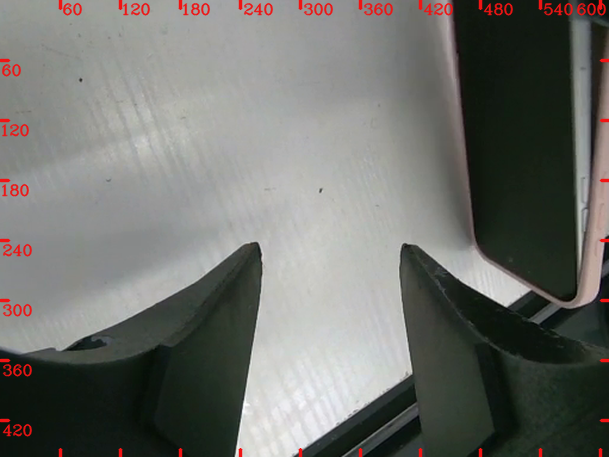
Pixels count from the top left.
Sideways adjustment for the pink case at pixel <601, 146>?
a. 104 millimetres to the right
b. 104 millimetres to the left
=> a. 104 millimetres to the right
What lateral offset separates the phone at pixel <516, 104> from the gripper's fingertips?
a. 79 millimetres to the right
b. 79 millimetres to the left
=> a. 79 millimetres to the right
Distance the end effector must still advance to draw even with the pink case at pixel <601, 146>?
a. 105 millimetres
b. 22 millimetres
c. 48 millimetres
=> c. 48 millimetres
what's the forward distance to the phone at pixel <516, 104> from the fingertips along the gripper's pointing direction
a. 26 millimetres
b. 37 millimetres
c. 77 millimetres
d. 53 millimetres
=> c. 77 millimetres
